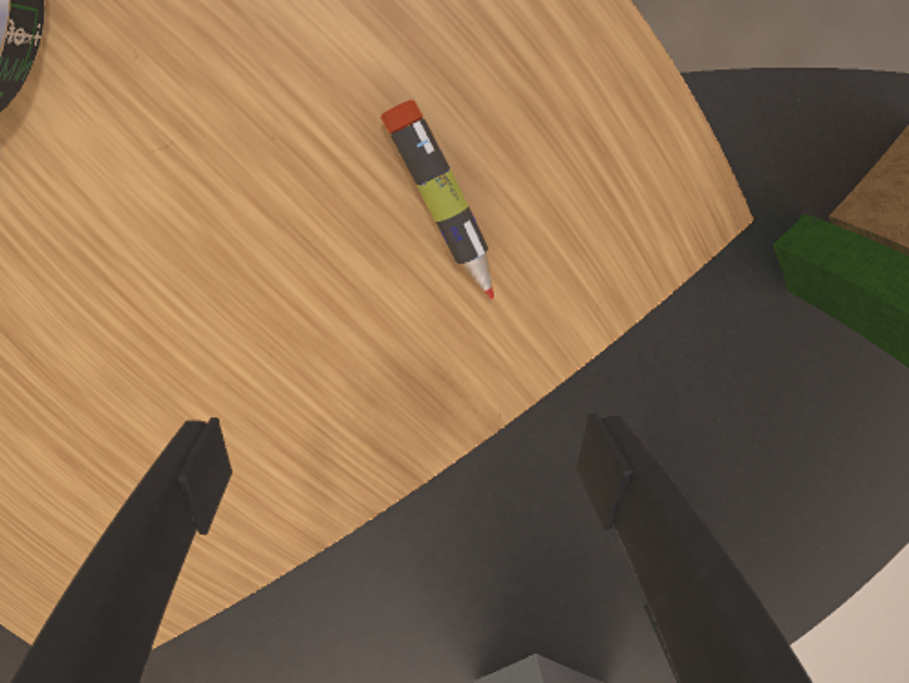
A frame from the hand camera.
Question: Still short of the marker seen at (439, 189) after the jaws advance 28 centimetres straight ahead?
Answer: no

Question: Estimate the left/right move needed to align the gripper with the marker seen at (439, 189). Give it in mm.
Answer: 14 millimetres to the right

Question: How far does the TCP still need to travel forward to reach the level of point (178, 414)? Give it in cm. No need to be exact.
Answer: 12 centimetres

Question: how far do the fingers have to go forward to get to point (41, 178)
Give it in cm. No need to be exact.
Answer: 12 centimetres

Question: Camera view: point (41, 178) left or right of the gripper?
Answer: left

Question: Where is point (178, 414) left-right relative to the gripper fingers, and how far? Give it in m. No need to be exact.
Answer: 0.12 metres to the left

